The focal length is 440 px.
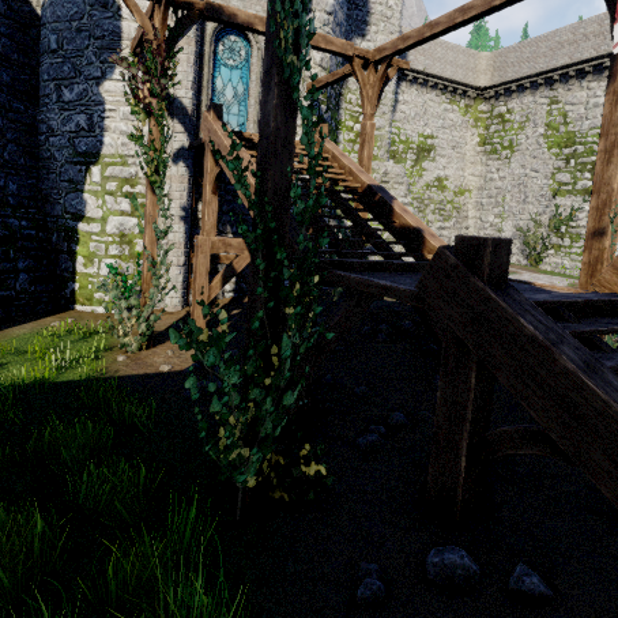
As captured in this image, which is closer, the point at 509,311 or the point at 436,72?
the point at 509,311

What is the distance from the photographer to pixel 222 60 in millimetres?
12783

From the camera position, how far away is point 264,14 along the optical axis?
12933mm

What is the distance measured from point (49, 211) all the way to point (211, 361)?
11829 mm

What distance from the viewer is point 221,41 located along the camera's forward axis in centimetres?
1263

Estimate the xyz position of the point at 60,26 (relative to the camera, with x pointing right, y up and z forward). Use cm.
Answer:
(-730, 831, 1136)

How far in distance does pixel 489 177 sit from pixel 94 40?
30.5 m

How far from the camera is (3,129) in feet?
37.2

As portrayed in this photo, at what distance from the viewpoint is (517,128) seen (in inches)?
1260

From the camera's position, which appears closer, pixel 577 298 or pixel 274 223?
pixel 274 223

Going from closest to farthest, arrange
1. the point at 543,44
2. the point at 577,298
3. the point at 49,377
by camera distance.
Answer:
1. the point at 577,298
2. the point at 49,377
3. the point at 543,44

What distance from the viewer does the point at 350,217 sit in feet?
27.1

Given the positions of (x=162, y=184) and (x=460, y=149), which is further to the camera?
(x=460, y=149)

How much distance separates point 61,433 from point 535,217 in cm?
3288

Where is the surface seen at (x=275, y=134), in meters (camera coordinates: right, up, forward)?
(-0.31, 1.64, 3.91)

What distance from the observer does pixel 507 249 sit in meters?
3.87

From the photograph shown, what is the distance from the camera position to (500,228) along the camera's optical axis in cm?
3377

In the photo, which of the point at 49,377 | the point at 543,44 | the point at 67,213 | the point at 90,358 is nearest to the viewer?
the point at 49,377

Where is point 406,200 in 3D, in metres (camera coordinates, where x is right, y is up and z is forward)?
(4.49, 5.14, 20.52)

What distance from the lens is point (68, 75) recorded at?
11.6 meters

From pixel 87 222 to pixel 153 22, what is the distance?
6.22 m

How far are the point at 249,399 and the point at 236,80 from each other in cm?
1232

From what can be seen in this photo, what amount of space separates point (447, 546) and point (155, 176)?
8.25m
